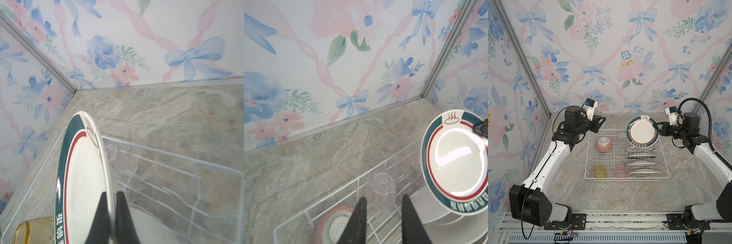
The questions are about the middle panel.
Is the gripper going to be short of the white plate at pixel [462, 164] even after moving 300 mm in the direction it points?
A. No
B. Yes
A

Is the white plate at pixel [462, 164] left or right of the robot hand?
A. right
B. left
A

